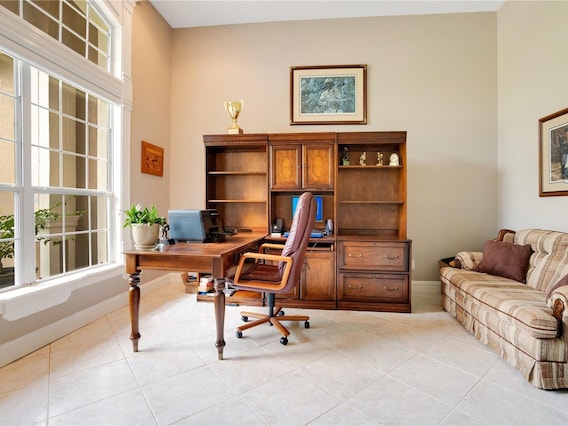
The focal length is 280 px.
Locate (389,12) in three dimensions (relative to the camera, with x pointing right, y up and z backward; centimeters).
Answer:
(139, 263, -356)

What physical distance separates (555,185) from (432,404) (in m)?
2.50

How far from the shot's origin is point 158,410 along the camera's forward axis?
154 cm

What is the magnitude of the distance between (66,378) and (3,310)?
27.3 inches

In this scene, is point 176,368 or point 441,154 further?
point 441,154

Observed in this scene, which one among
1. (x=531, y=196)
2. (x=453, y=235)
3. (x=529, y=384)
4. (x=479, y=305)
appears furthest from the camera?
(x=453, y=235)

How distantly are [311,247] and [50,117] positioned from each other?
9.16 feet

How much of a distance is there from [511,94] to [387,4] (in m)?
1.89

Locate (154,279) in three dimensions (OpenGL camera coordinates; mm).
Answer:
(-1711, -882, -3733)

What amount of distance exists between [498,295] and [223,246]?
2215 millimetres

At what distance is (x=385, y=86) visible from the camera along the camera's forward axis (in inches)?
143

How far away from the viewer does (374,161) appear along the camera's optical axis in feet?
11.6

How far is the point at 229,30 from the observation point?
395cm

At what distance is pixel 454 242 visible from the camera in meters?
3.55

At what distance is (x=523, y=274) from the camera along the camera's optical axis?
252cm

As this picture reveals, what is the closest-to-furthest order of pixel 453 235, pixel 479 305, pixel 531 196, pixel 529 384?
pixel 529 384 → pixel 479 305 → pixel 531 196 → pixel 453 235

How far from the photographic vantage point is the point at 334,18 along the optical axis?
3.70 meters

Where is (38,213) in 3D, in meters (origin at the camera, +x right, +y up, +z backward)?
(-2.11, 0.00, -2.47)

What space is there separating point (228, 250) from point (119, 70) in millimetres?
2595

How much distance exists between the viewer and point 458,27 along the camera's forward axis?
352cm

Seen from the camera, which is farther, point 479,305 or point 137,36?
point 137,36

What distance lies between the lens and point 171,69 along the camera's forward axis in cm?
408

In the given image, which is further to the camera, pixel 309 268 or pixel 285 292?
pixel 309 268
